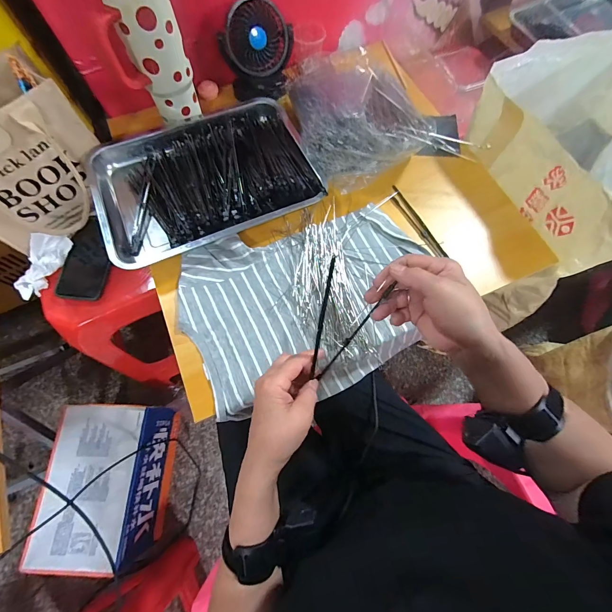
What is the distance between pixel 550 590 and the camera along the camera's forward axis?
187 mm

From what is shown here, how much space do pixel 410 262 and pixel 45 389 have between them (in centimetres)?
114.5

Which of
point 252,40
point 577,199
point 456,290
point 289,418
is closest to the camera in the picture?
point 456,290

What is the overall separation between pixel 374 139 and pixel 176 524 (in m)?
1.023

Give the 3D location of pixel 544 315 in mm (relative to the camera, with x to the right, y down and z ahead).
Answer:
(948, 37, 1229)

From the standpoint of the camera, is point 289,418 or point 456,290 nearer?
point 456,290

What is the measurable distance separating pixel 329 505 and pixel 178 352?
28.9 cm

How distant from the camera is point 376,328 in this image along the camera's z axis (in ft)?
1.461

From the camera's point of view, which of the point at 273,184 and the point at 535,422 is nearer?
the point at 535,422

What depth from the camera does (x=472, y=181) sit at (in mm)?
558

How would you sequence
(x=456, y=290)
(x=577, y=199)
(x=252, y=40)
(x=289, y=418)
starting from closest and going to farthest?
1. (x=456, y=290)
2. (x=289, y=418)
3. (x=577, y=199)
4. (x=252, y=40)

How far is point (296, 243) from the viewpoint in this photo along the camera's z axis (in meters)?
0.495

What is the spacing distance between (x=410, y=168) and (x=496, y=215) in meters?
0.172

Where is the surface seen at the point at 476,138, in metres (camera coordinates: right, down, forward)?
(0.315, -0.310, 0.572)

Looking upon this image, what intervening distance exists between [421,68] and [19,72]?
70.8 cm

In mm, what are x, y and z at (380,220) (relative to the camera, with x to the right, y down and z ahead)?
(120, -139, 503)

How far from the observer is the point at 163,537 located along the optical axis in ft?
2.681

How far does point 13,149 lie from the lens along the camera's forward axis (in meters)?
0.444

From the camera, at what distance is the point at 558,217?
462 mm

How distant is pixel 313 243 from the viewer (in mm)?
485

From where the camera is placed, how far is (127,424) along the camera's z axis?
28.65 inches

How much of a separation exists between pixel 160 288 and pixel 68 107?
11.68 inches
